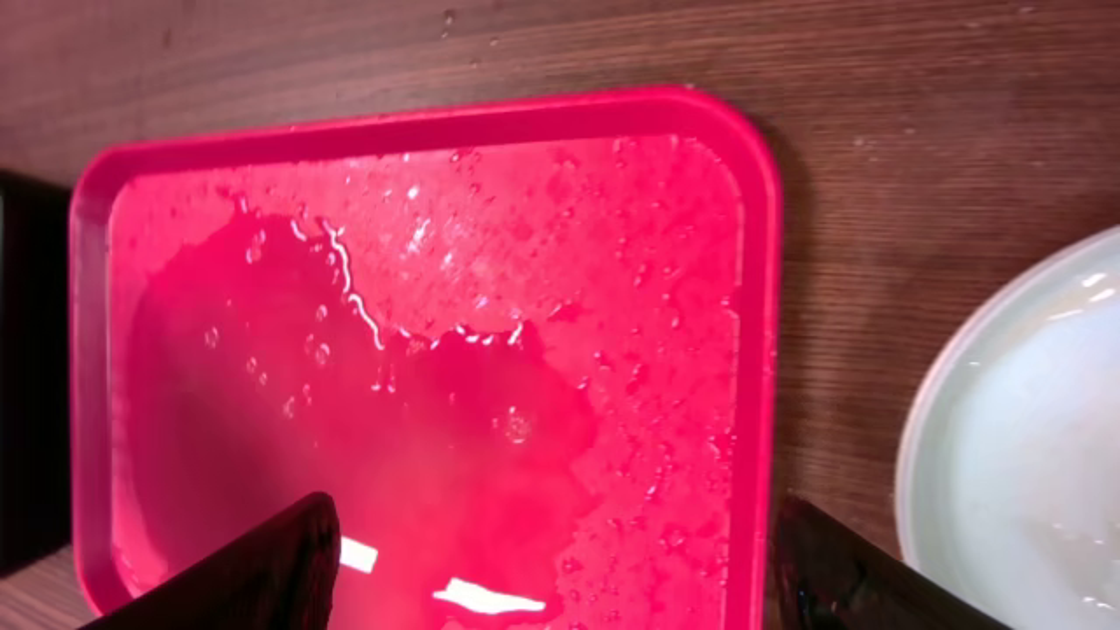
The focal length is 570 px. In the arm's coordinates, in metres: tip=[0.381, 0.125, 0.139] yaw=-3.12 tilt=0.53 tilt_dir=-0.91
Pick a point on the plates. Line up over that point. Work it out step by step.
Plates: pixel (1033, 457)
Where the gripper would land: (674, 394)
Offset right in the image ≈ 0.121 m
Offset up in the image ≈ -0.015 m
Image right, in the arm's axes = (cos(yaw), sin(yaw)) = (cos(-3.12), sin(-3.12)) = (-1.000, -0.022)
Image up, in the arm's axes = (-sin(yaw), cos(yaw)) = (0.022, -1.000)
Move = offset right × image right + offset up × image up = 0.121 × (-1.000, -0.022) + (-0.015) × (0.022, -1.000) = (-0.121, 0.012) m
Target = tip + move = (0.381, 0.125) + (-0.121, 0.012) = (0.260, 0.137) m
Length of the move = √((-0.121)² + 0.012²) = 0.122 m
Lined up to begin with (within 0.02 m)? 0.122 ≥ 0.02, so no
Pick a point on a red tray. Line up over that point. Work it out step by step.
Red tray: pixel (762, 352)
Where the gripper would land: (674, 394)
Offset right in the image ≈ 0.034 m
Offset up in the image ≈ 0.018 m
Image right, in the arm's axes = (cos(yaw), sin(yaw)) = (cos(-3.12), sin(-3.12)) = (-1.000, -0.022)
Image up, in the arm's axes = (-sin(yaw), cos(yaw)) = (0.022, -1.000)
Move = offset right × image right + offset up × image up = 0.034 × (-1.000, -0.022) + 0.018 × (0.022, -1.000) = (-0.034, -0.019) m
Target = tip + move = (0.381, 0.125) + (-0.034, -0.019) = (0.347, 0.106) m
Length of the move = √((-0.034)² + (-0.019)²) = 0.039 m
Lined up to begin with (within 0.02 m)? 0.039 ≥ 0.02, so no
